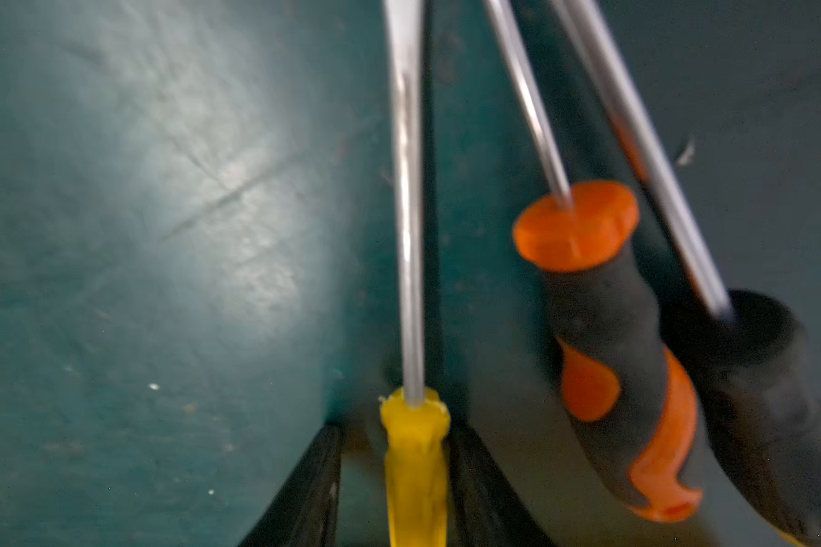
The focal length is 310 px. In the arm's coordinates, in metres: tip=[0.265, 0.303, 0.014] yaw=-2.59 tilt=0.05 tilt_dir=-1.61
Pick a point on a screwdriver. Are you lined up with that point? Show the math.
Screwdriver: at (739, 344)
Spot straight below the gripper: (396, 452)
Error right in the picture ≈ 0.070 m
Error up in the picture ≈ 0.046 m
Picture right, in the arm's axes = (cos(yaw), sin(yaw)) = (cos(-2.59), sin(-2.59)) = (-0.852, -0.524)
Picture up, in the arm's axes = (-sin(yaw), cos(yaw)) = (0.524, -0.852)
Move = error right × picture right + error up × picture up = 0.070 × (-0.852, -0.524) + 0.046 × (0.524, -0.852) = (-0.036, -0.076) m
Goal = tip + move = (0.265, 0.303) + (-0.036, -0.076) = (0.229, 0.227) m
Distance to move = √((-0.036)² + (-0.076)²) = 0.084 m
Lined up (within 0.02 m)? 0.084 ≥ 0.02, so no
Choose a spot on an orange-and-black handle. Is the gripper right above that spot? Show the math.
Orange-and-black handle: at (625, 386)
Spot straight below the gripper: (396, 452)
Error right in the picture ≈ 0.044 m
Error up in the picture ≈ 0.040 m
Picture right, in the arm's axes = (cos(yaw), sin(yaw)) = (cos(-2.59), sin(-2.59)) = (-0.852, -0.524)
Picture up, in the arm's axes = (-sin(yaw), cos(yaw)) = (0.524, -0.852)
Move = error right × picture right + error up × picture up = 0.044 × (-0.852, -0.524) + 0.040 × (0.524, -0.852) = (-0.017, -0.057) m
Goal = tip + move = (0.265, 0.303) + (-0.017, -0.057) = (0.248, 0.246) m
Distance to move = √((-0.017)² + (-0.057)²) = 0.059 m
Lined up (within 0.02 m)? 0.059 ≥ 0.02, so no
